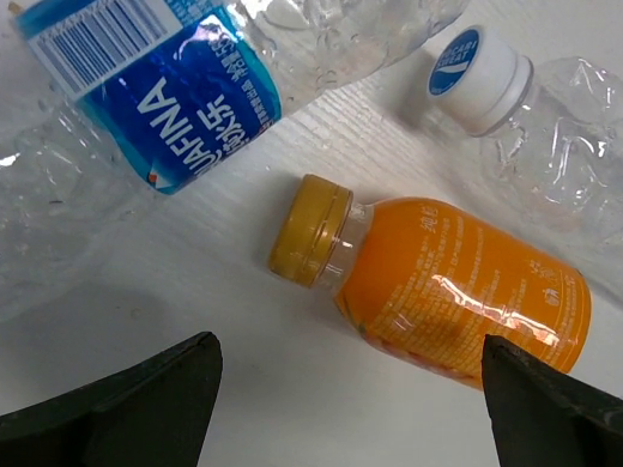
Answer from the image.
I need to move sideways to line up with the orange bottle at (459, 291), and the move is 3.7 centimetres to the right.
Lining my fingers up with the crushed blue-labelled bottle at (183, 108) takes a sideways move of 4.0 centimetres to the left.
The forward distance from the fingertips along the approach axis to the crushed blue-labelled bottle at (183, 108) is 2.6 centimetres.
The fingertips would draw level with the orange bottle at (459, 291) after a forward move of 1.9 centimetres.
